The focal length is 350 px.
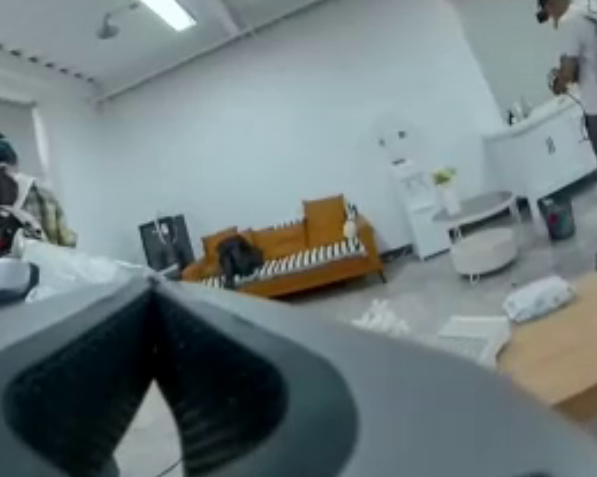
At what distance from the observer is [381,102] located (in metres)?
3.60

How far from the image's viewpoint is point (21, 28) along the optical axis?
74.03 inches

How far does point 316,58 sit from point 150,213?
266.2 centimetres

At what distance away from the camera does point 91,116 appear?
3542mm

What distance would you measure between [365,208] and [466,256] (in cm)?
135.2

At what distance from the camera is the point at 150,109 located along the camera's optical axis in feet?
12.28

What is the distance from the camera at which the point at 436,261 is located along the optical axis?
337.1cm

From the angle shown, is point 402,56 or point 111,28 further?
point 402,56

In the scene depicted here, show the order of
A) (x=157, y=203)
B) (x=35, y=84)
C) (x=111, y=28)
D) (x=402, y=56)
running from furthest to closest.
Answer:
(x=157, y=203), (x=402, y=56), (x=35, y=84), (x=111, y=28)

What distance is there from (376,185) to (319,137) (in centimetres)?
77.4

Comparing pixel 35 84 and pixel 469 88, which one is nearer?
pixel 35 84

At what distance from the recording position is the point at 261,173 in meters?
3.82

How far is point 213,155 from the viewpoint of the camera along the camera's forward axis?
381.0cm

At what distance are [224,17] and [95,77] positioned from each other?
1855mm

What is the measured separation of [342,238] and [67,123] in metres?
3.21

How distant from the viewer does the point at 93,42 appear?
8.586 ft

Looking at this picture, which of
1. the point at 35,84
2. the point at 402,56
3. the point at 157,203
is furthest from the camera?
the point at 157,203

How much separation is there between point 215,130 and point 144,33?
1375mm

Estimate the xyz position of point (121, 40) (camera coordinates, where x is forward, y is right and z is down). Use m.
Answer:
(2.812, -1.736, -1.990)

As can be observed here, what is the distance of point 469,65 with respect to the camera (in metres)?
3.50

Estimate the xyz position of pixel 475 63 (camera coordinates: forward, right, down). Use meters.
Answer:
(3.490, 2.004, -1.661)

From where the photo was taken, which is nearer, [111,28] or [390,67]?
[111,28]

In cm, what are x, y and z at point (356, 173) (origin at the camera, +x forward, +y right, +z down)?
(376.1, 61.2, -64.2)
